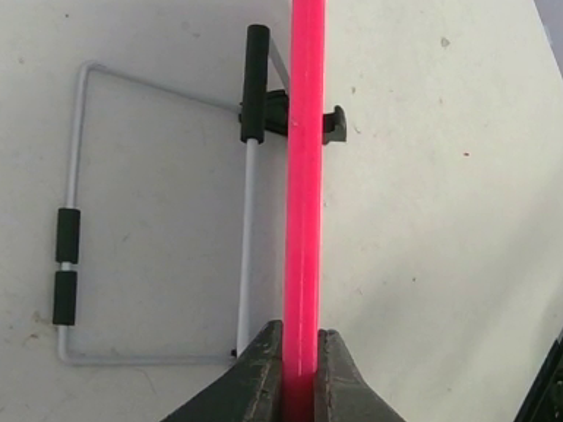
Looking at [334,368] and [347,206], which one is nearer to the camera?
[334,368]

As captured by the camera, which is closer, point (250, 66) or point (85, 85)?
point (85, 85)

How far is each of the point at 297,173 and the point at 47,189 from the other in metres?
0.229

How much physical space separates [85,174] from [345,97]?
20.5cm

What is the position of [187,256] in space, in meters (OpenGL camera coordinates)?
(-0.052, -0.026, -0.357)

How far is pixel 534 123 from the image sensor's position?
638 mm

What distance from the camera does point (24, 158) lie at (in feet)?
1.012

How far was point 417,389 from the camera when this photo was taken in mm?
475

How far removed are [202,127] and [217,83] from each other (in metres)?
0.030

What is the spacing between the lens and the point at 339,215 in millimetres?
440

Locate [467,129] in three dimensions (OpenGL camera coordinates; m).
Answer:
(0.164, 0.072, -0.556)

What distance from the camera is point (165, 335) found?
34.2 cm

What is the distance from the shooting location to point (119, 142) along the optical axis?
0.341 metres

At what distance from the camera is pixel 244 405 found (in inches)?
3.70

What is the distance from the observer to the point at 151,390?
0.332 metres

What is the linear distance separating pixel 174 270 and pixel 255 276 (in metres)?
0.055

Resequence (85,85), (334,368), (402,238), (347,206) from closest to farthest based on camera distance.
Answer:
1. (334,368)
2. (85,85)
3. (347,206)
4. (402,238)

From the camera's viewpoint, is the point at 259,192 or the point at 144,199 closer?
the point at 144,199

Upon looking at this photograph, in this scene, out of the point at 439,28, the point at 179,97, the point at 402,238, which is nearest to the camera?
the point at 179,97

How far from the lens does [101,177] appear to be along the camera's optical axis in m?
0.332

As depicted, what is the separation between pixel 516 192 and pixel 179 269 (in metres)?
0.382

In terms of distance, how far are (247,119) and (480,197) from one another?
0.267 m

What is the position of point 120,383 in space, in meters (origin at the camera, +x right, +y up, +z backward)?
(-0.082, -0.088, -0.322)
